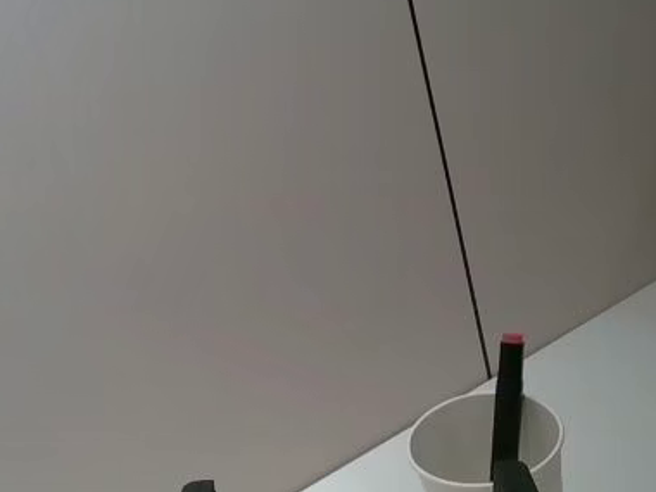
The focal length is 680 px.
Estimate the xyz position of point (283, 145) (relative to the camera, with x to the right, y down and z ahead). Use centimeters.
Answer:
(-3.2, -7.3, 50.0)

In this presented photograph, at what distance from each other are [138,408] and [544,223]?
400 mm

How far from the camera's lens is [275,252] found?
1.670 feet

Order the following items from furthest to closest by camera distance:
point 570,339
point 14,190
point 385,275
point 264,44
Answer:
point 570,339 → point 385,275 → point 264,44 → point 14,190

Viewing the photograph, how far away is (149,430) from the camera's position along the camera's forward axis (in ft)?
1.572

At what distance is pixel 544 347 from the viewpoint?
26.27 inches

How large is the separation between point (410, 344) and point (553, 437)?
0.710ft

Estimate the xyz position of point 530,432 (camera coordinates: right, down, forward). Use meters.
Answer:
(0.122, 0.112, 0.406)

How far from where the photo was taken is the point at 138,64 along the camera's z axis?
1.446 feet

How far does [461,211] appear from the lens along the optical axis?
0.591 m

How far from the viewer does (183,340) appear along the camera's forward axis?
0.483m

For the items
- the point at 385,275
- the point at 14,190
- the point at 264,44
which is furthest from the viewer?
the point at 385,275

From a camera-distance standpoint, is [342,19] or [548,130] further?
[548,130]

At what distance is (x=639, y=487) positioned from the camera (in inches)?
18.30

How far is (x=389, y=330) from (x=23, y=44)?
343mm

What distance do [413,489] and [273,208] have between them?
0.240 metres

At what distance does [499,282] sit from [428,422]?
24.7 centimetres

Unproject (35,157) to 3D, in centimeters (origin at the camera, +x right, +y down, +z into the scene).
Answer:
(-18.0, -5.4, 41.8)

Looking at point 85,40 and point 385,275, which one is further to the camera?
point 385,275

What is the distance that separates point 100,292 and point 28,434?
103mm

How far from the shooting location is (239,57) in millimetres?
473

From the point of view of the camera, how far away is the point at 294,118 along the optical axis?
0.501 meters
